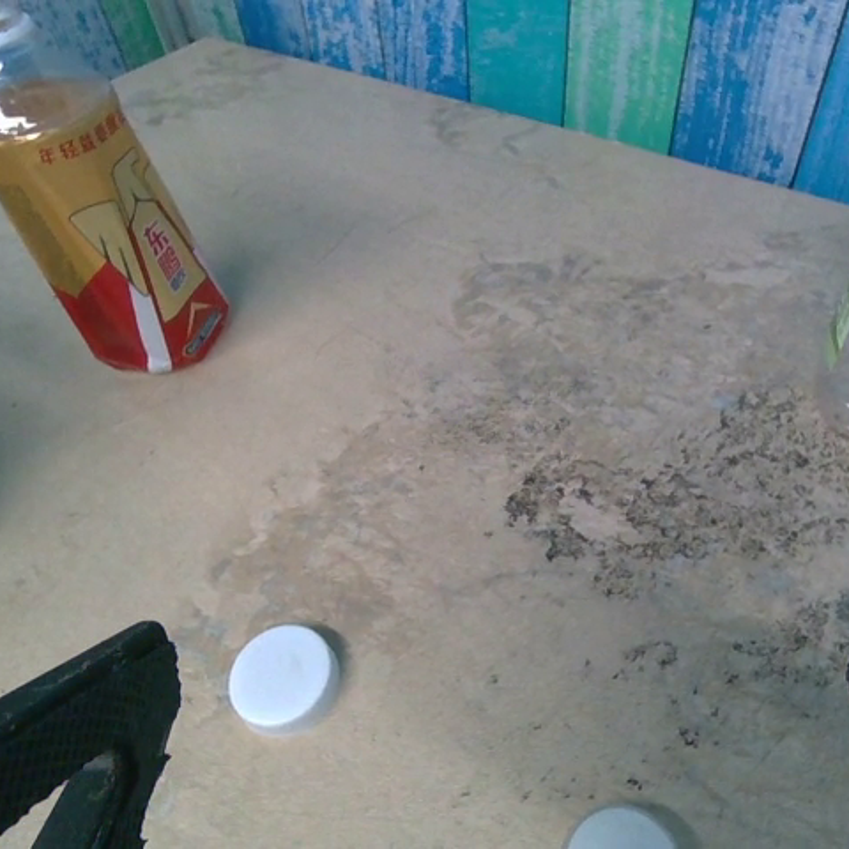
Suppose the frame gets spun around a half turn. Would the round white cap near (285,673) then be to the right or left of the labelled bottle near (41,124)?
[1] left
[2] right
1

Which side edge of the image does the round white cap near (285,673) fail to be nearer to than the labelled bottle near (41,124), left or right?
[1] right
[2] left
2

Using top-left origin pixel coordinates, which of the labelled bottle near (41,124) or the round white cap near (285,673) has the minimum vertical coordinate?
[1] the round white cap
[2] the labelled bottle
2

To drag a selection box from the center of the round white cap near (285,673) to the center of the labelled bottle near (41,124) in top-origin pixel coordinates, would the y displacement be negative or positive?
[1] negative
[2] positive
1

